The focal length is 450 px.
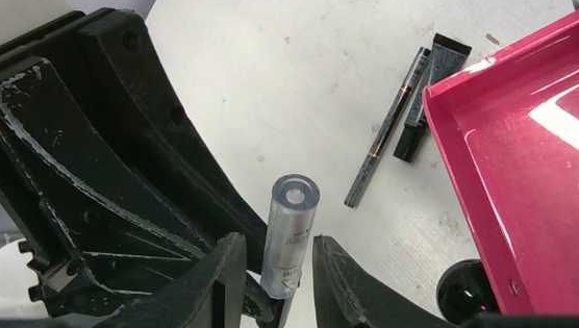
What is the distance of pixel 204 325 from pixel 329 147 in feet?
1.102

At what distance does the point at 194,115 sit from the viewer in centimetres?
52.6

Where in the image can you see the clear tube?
(290,233)

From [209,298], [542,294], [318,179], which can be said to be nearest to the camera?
[209,298]

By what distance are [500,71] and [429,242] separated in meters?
0.192

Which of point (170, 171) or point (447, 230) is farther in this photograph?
point (447, 230)

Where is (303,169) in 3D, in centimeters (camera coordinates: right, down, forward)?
(1.3, 0.5, 42.5)

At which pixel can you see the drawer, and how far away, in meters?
(535, 186), 0.189 meters

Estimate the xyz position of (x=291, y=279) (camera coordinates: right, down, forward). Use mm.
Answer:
(0, 41, 159)

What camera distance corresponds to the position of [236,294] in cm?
13.0

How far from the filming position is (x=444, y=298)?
0.181 meters

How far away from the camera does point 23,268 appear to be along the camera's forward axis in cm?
39.1

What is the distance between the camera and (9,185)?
166 millimetres

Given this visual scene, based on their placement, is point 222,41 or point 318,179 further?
point 222,41

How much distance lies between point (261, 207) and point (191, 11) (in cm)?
26.3

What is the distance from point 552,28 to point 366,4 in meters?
0.257

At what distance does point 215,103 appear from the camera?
19.94 inches

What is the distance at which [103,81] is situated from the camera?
16.7 centimetres

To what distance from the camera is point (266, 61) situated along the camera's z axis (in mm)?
467
